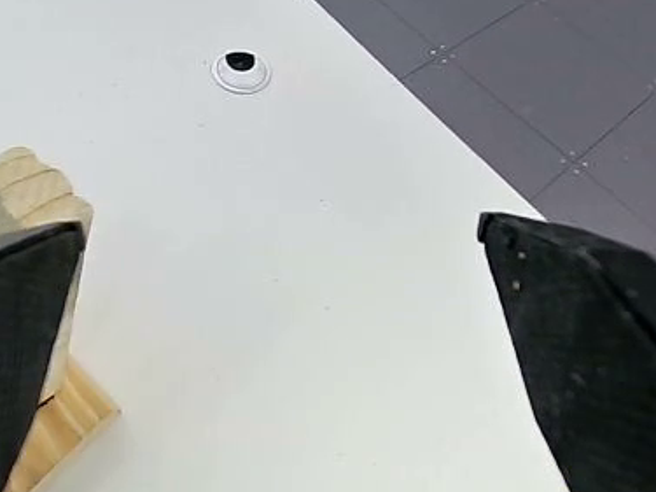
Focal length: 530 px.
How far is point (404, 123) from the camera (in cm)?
49.9
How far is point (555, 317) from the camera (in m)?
0.078
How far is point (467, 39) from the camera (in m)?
1.513
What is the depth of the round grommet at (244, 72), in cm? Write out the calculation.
Physical size ≈ 5.3 cm
Edge pixels: (214, 72), (270, 72)
Size in the image = 270 − 214 = 56 px
Distance from the camera = focal length × physical size / size in the image = 530 × 5.3 / 56 = 50.2 cm
